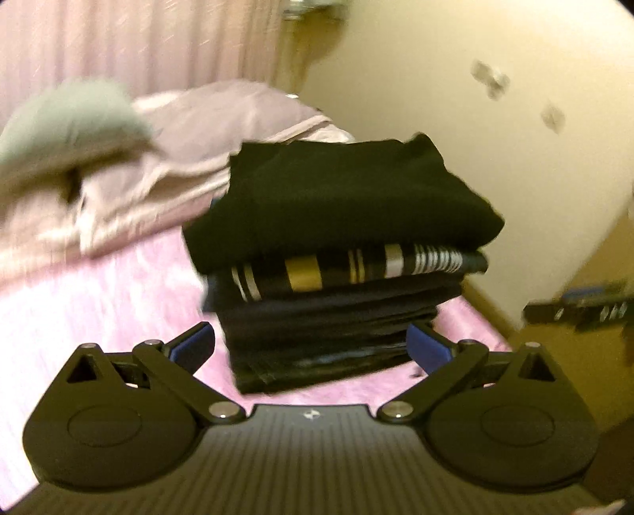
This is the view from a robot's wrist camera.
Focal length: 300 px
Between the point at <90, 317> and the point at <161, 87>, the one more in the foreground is the point at <90, 317>.
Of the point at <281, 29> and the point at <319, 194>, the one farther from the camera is the point at <281, 29>.
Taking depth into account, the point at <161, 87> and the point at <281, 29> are 34 inches apart.
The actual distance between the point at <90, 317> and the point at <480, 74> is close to 67 inches.
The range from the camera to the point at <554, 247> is 41 inches.
